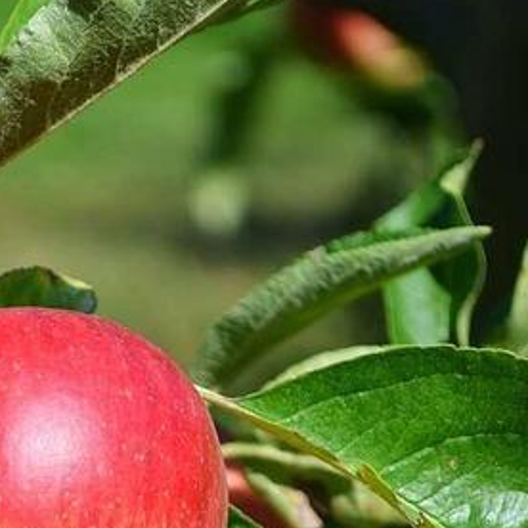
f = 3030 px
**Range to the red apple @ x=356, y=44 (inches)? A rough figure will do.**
50 inches

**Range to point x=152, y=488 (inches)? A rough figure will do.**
23 inches

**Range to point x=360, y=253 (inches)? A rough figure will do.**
26 inches

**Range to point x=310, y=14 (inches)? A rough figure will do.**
51 inches

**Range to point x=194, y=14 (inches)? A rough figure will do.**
24 inches

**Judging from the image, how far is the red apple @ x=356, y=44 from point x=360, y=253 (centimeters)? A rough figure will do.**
62 centimeters

